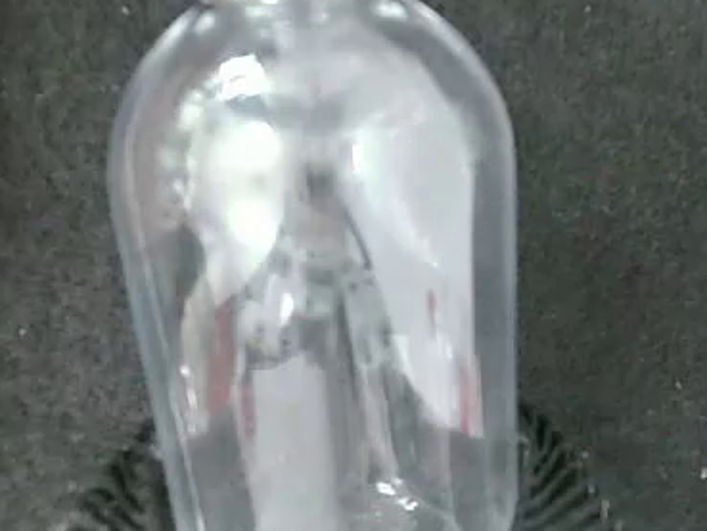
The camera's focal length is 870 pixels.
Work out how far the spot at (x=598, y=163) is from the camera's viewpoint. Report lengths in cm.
Approx. 13.1 cm
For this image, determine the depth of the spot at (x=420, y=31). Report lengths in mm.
Approx. 129 mm
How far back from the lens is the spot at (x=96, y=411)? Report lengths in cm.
Approx. 13.9 cm
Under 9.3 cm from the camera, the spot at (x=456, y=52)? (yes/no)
No
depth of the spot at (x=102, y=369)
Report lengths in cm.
Approx. 13.8 cm
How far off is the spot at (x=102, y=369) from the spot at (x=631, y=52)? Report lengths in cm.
Approx. 9.4 cm
